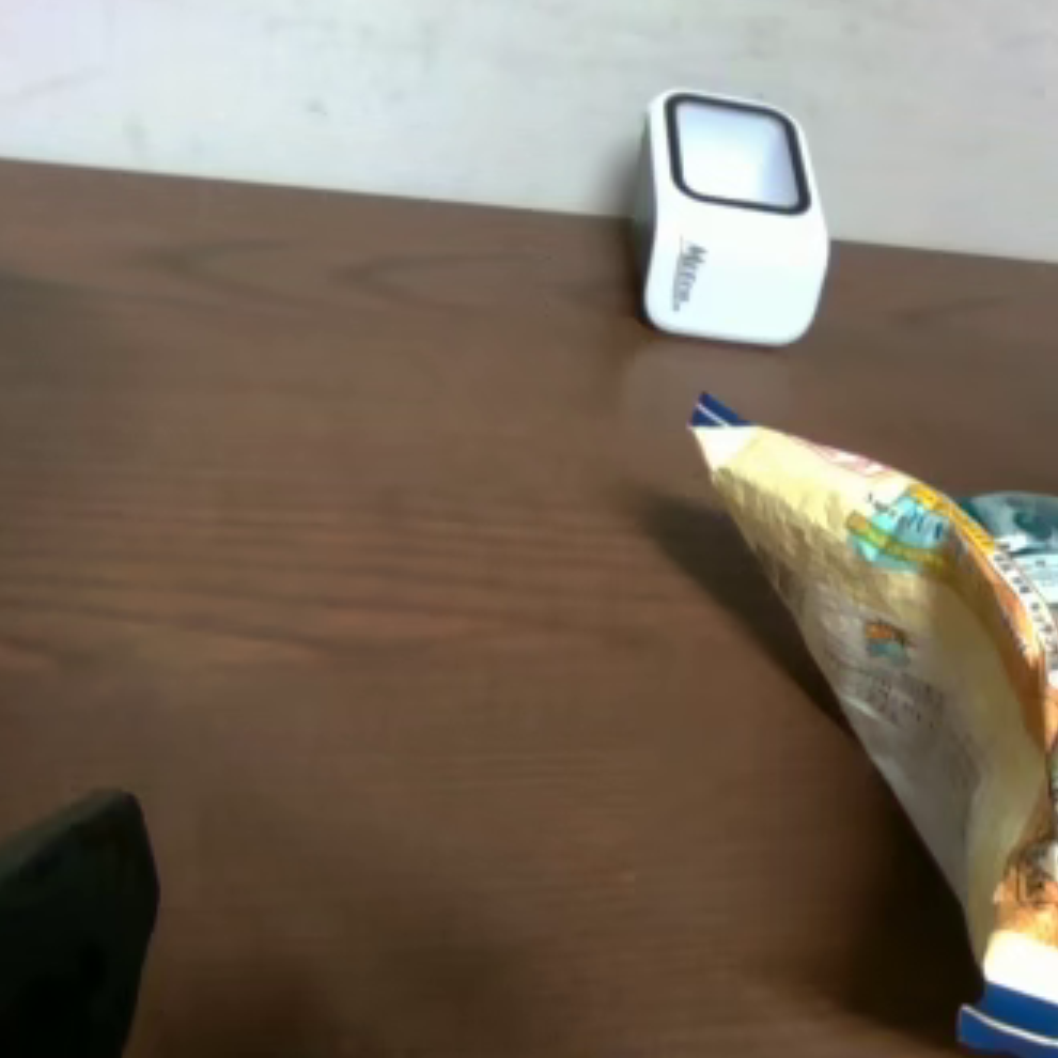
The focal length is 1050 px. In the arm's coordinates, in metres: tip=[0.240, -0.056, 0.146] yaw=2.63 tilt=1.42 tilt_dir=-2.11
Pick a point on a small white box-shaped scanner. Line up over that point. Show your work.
Small white box-shaped scanner: at (732, 226)
Spot straight below the gripper: below the image
Offset right in the image ≈ 0.062 m
Offset up in the image ≈ 0.418 m
Image right, in the arm's axes = (cos(yaw), sin(yaw)) = (cos(2.63), sin(2.63)) = (-0.872, 0.490)
Image up, in the arm's axes = (-sin(yaw), cos(yaw)) = (-0.490, -0.872)
Move = offset right × image right + offset up × image up = 0.062 × (-0.872, 0.490) + 0.418 × (-0.490, -0.872) = (-0.259, -0.334) m
Target = tip + move = (0.240, -0.056) + (-0.259, -0.334) = (-0.019, -0.390) m
Distance to move = √((-0.259)² + (-0.334)²) = 0.423 m
Lined up before the move (within 0.02 m)? 0.423 ≥ 0.02, so no
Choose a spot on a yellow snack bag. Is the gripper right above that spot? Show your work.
Yellow snack bag: at (989, 713)
Spot straight below the gripper: below the image
Offset right in the image ≈ 0.103 m
Offset up in the image ≈ 0.111 m
Image right, in the arm's axes = (cos(yaw), sin(yaw)) = (cos(2.63), sin(2.63)) = (-0.872, 0.490)
Image up, in the arm's axes = (-sin(yaw), cos(yaw)) = (-0.490, -0.872)
Move = offset right × image right + offset up × image up = 0.103 × (-0.872, 0.490) + 0.111 × (-0.490, -0.872) = (-0.144, -0.046) m
Target = tip + move = (0.240, -0.056) + (-0.144, -0.046) = (0.096, -0.102) m
Distance to move = √((-0.144)² + (-0.046)²) = 0.151 m
Lined up (within 0.02 m)? 0.151 ≥ 0.02, so no
